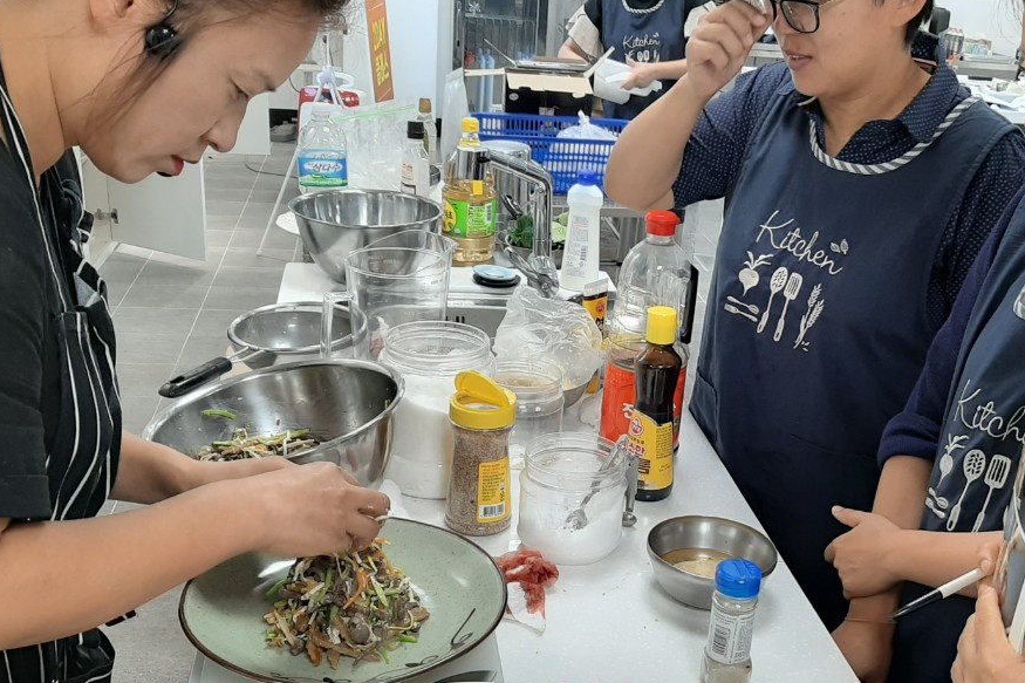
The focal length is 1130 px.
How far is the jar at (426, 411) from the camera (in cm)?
134.0
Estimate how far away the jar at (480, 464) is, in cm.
124.5
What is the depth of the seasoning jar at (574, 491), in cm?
123.8
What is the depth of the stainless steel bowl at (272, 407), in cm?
125.6
